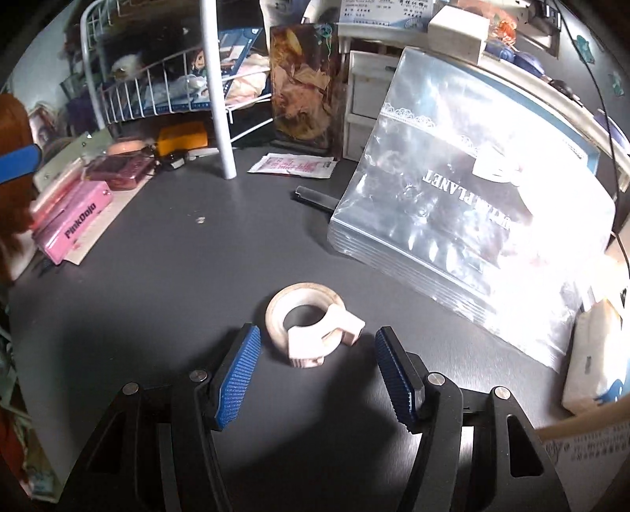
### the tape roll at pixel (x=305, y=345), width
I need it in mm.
42mm

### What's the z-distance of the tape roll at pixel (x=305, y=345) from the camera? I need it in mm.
109mm

